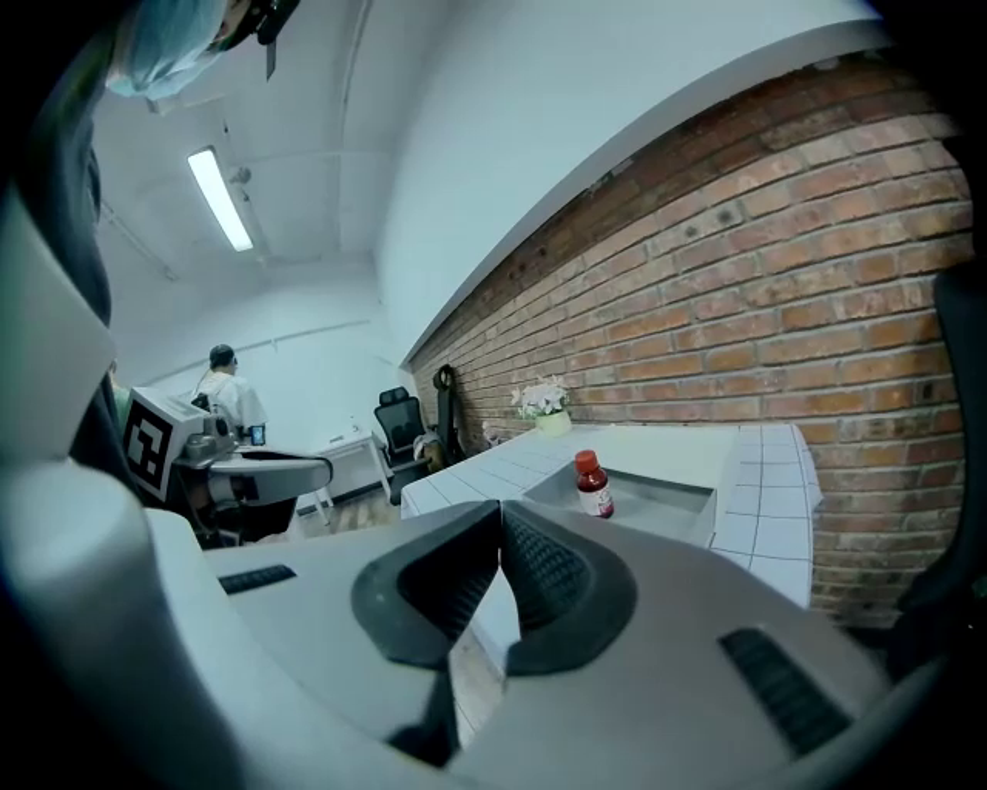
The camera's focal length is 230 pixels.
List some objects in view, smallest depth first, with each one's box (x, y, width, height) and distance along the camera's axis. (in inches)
- gray tray: [523, 466, 193, 82]; 10.5 in
- red bottle: [575, 451, 39, 67]; 11.6 in
- white flower pot: [535, 410, 37, 27]; 28.9 in
- black office chair: [433, 366, 33, 100]; 64.3 in
- white desk: [298, 429, 92, 96]; 86.1 in
- black office chair: [375, 387, 54, 119]; 102.5 in

